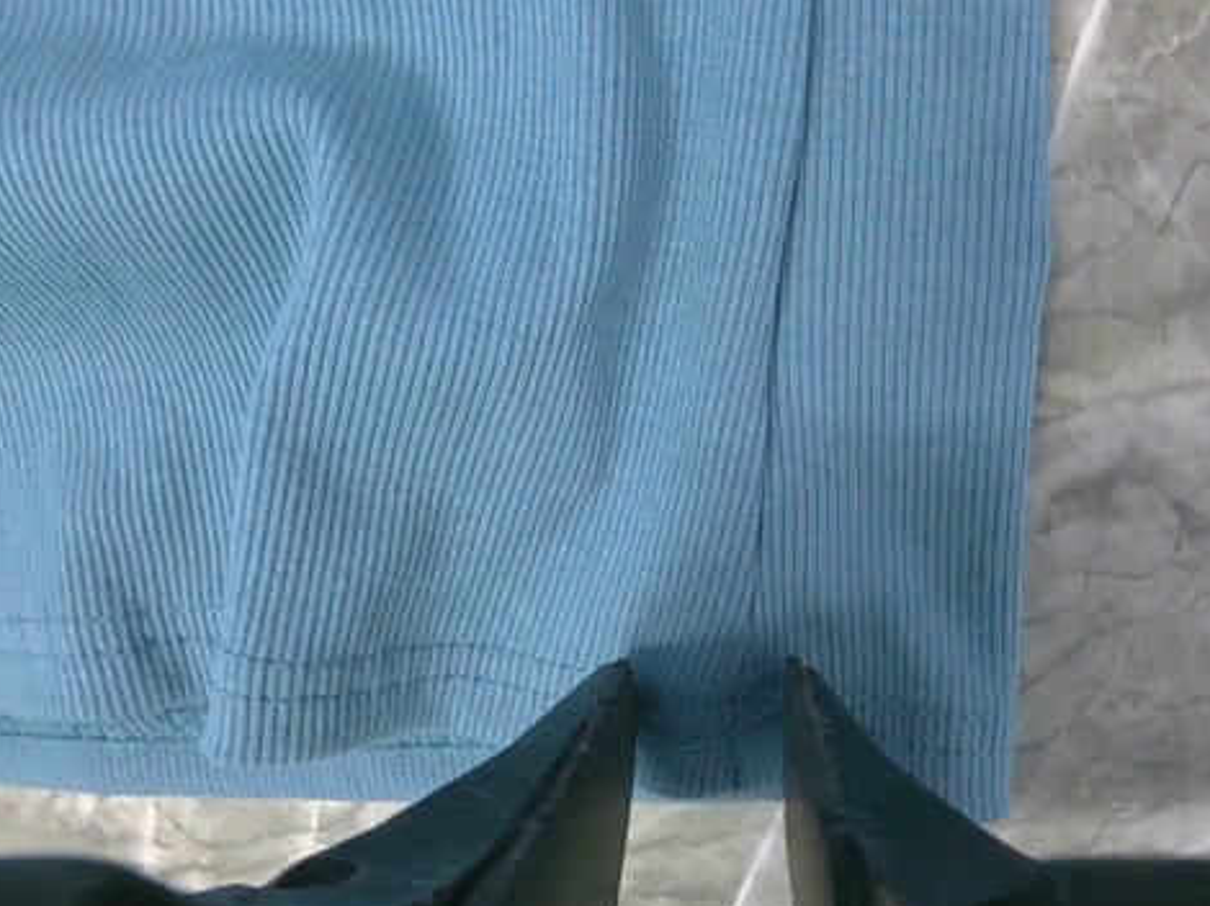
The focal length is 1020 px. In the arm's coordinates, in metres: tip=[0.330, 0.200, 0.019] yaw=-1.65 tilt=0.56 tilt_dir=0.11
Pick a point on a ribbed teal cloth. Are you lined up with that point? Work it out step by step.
Ribbed teal cloth: at (415, 338)
Spot straight below the gripper: (706, 690)
Gap right in the image ≈ -0.037 m
Gap up in the image ≈ 0.051 m
Image right, in the arm's axes = (cos(yaw), sin(yaw)) = (cos(-1.65), sin(-1.65)) = (-0.079, -0.997)
Image up, in the arm's axes = (-sin(yaw), cos(yaw)) = (0.997, -0.079)
Move = gap right × image right + gap up × image up = -0.037 × (-0.079, -0.997) + 0.051 × (0.997, -0.079) = (0.054, 0.033) m
Target = tip + move = (0.330, 0.200) + (0.054, 0.033) = (0.384, 0.233) m
Distance to move = √(0.054² + 0.033²) = 0.063 m
Lined up (within 0.02 m)? 0.063 ≥ 0.02, so no
